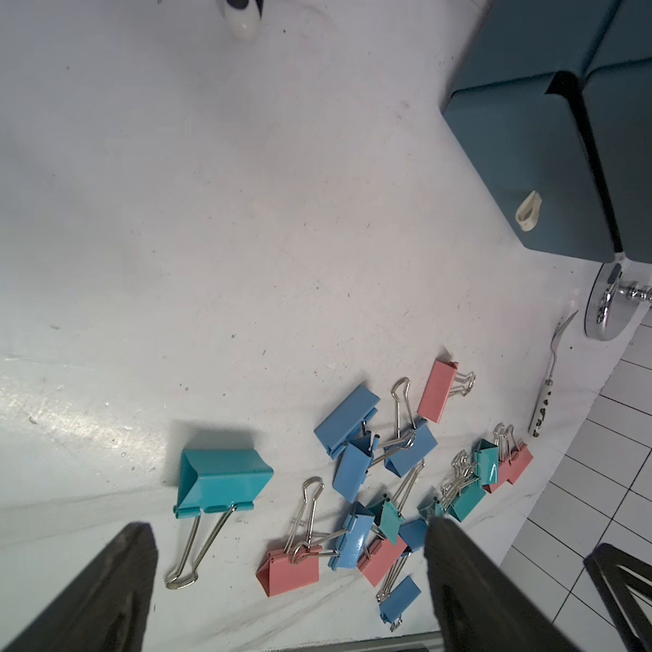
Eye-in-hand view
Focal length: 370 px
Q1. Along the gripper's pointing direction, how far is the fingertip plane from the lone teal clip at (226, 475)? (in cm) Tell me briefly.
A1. Approx. 9 centimeters.

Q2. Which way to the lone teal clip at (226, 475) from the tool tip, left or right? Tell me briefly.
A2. The lone teal clip at (226, 475)? left.

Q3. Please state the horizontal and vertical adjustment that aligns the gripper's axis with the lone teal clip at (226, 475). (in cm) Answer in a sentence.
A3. Move the gripper 3 centimeters to the left and 8 centimeters down.

